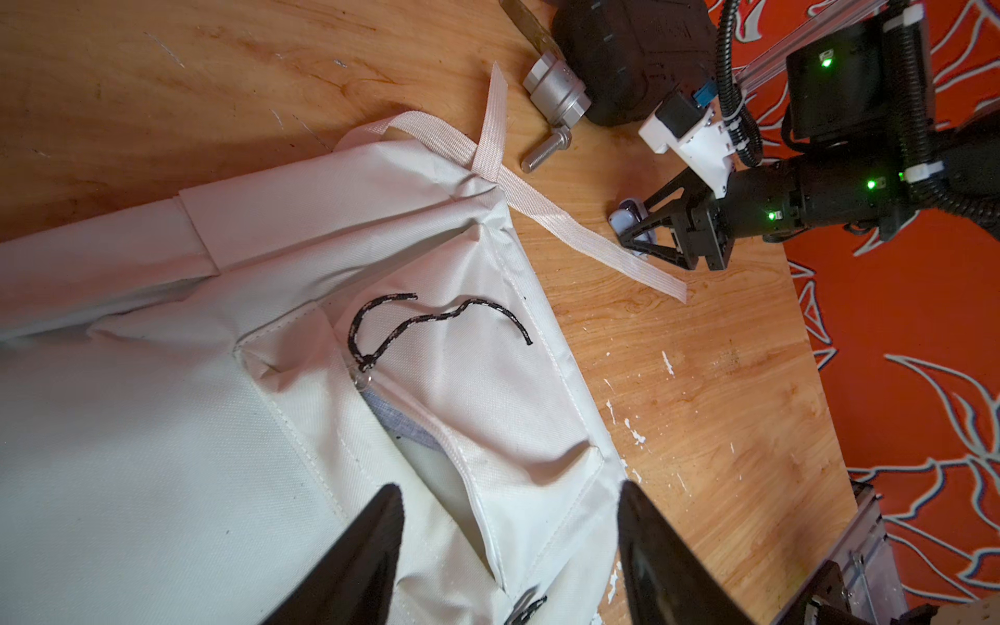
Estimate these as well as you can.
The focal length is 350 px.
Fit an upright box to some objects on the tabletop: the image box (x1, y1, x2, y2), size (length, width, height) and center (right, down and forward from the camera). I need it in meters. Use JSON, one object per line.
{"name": "metal bolt", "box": [521, 126, 571, 173], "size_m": [0.062, 0.020, 0.019], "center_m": [0.043, -0.151, 0.345]}

